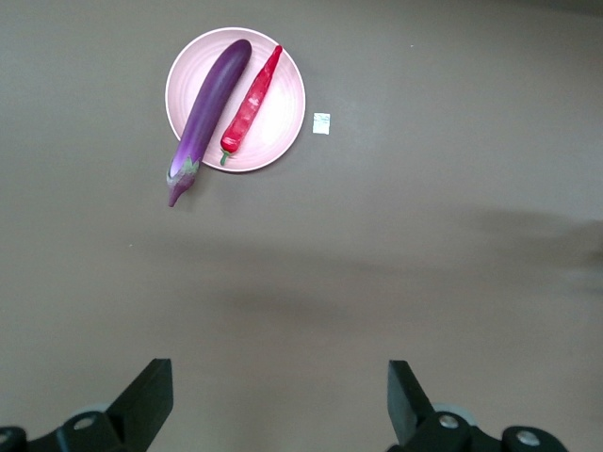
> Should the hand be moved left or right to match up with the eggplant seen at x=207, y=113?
left
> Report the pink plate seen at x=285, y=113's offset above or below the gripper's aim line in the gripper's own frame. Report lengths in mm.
200 mm up
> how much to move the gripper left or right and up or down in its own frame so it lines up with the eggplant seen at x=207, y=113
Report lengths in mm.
123 mm left, 192 mm up
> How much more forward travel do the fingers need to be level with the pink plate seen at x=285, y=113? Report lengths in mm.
392 mm
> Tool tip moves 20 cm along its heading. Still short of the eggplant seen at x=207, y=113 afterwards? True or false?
true
